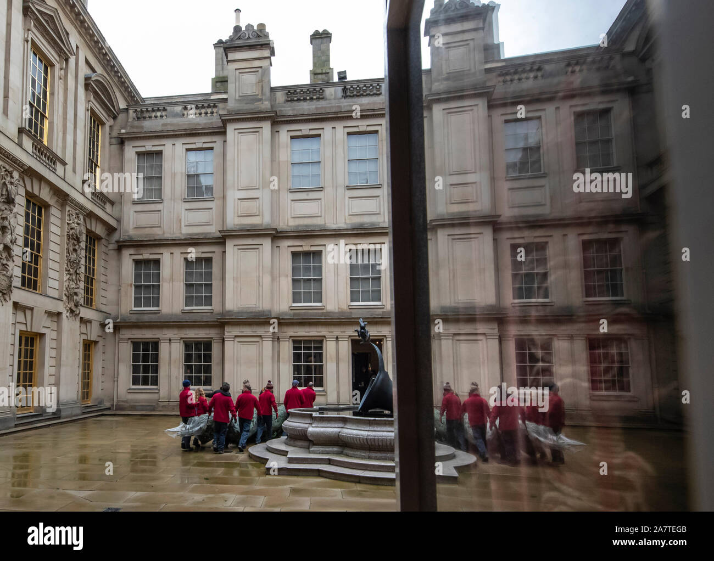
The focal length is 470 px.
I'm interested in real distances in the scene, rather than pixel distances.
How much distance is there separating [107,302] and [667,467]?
76.9 feet

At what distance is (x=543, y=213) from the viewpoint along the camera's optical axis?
41.4 inches

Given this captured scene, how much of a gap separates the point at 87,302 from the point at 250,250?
281 inches

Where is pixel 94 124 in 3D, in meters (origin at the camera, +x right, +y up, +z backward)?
(-11.69, 6.95, -20.95)

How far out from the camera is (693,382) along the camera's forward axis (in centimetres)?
63

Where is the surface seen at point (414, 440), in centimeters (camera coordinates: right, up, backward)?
(28, -77, -228)

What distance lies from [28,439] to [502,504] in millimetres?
15639

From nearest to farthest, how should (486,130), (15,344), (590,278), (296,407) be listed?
(590,278) → (486,130) → (296,407) → (15,344)

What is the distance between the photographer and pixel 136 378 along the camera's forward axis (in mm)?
20453

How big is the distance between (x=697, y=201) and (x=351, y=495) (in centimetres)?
731

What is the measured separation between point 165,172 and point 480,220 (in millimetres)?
22290

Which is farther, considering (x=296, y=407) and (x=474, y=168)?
(x=296, y=407)

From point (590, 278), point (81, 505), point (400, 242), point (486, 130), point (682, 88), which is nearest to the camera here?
point (682, 88)

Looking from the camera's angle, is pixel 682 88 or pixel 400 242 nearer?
pixel 682 88

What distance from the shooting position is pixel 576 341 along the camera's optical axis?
0.94 meters

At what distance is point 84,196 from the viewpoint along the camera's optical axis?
19297 millimetres

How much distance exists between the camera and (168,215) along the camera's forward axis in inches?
829

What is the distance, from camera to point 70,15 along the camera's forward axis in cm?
1870

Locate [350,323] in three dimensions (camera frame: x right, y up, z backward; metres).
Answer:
(-0.26, -1.76, -19.23)

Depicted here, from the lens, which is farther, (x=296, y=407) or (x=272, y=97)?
(x=272, y=97)

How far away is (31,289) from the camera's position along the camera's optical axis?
53.2 ft

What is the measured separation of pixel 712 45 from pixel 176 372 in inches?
843

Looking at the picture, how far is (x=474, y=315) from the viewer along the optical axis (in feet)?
5.38
